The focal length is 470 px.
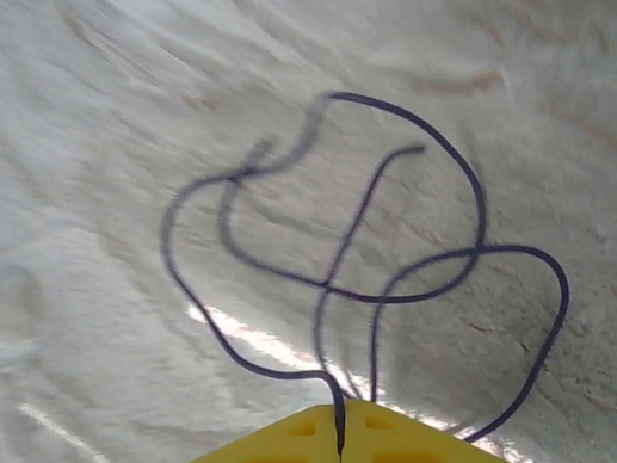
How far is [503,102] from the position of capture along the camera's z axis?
0.398 ft

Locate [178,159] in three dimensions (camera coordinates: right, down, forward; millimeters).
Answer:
(-43, -24, 159)

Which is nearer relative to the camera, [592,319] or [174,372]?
[592,319]

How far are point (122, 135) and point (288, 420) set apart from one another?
125 millimetres

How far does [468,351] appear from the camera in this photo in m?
0.125

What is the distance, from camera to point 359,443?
72mm

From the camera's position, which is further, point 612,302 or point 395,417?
point 612,302

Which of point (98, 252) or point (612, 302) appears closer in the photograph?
point (612, 302)

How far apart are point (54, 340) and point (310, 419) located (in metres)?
0.140

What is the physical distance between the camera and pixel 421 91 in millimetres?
129

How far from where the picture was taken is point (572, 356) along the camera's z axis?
0.380 ft

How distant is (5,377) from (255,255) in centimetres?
12.6

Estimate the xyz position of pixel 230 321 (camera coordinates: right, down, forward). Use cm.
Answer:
(-2.5, 2.9, 15.3)

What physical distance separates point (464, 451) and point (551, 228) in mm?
72

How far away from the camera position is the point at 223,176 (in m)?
0.153

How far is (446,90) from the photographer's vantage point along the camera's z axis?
0.127m

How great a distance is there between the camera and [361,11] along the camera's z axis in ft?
0.443
